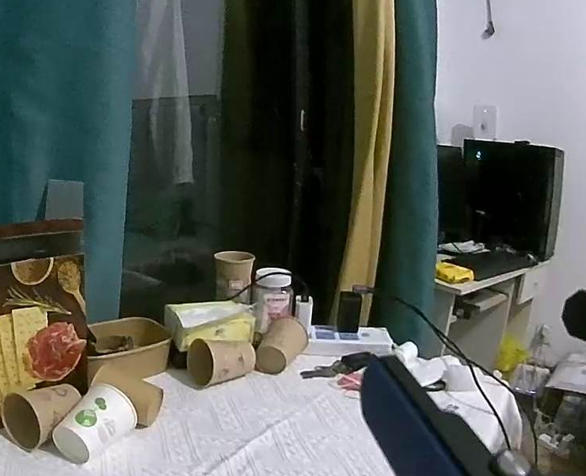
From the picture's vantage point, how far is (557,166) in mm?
1795

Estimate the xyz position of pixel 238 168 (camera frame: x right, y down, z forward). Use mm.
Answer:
(-166, -216, 1500)

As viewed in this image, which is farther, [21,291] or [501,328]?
[501,328]

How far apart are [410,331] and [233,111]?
0.846m

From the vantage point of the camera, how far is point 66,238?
549mm

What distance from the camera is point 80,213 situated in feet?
1.872

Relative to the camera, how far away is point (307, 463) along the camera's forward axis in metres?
0.538

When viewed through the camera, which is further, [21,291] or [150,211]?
[150,211]

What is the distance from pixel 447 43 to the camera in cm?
223.4

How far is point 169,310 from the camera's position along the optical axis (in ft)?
2.536

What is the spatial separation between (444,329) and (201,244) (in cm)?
79.4

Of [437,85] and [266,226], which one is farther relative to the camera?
[437,85]

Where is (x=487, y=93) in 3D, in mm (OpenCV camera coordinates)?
(974, -659, 2149)

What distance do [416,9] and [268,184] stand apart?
0.680m

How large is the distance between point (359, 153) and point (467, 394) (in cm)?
73.0

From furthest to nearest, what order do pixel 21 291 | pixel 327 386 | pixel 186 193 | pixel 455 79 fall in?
pixel 455 79 > pixel 186 193 > pixel 327 386 > pixel 21 291

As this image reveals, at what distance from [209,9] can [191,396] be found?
1056mm

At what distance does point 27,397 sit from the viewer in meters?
0.466

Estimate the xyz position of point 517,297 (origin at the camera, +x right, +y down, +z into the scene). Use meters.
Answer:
(0.907, 0.233, 1.780)

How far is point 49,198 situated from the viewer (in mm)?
627

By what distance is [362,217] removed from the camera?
1.286 m

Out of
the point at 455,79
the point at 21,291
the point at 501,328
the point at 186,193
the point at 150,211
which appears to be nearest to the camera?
the point at 21,291

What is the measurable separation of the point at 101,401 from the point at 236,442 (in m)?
0.174
